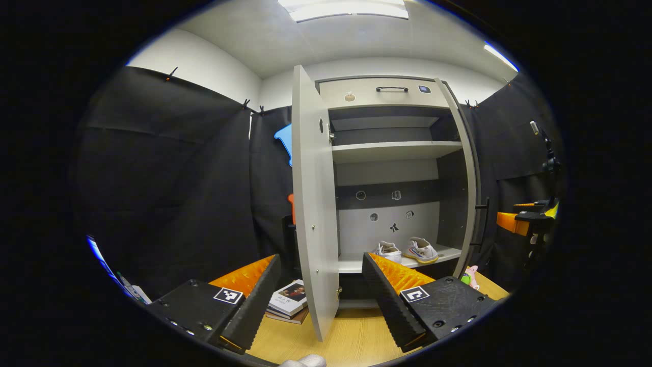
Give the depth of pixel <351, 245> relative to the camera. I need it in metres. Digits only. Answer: 0.663
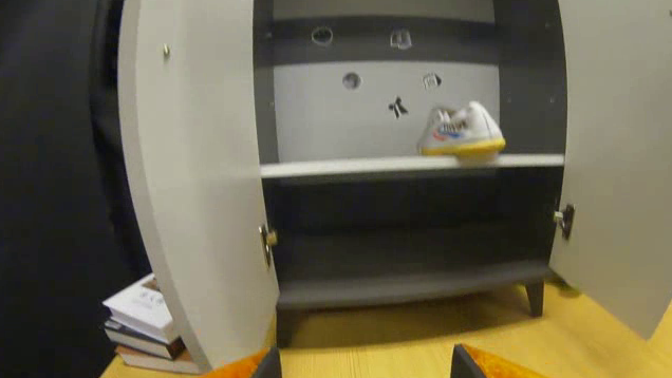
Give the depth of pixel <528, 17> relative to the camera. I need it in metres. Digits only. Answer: 0.460
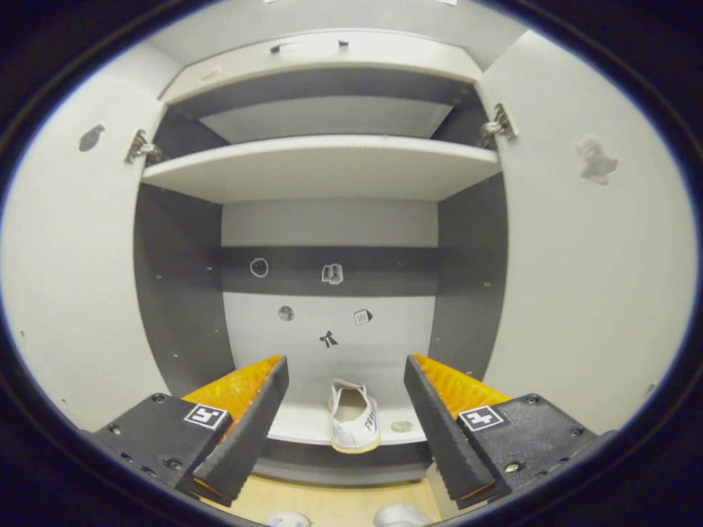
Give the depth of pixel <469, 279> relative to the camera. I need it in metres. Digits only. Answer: 0.337
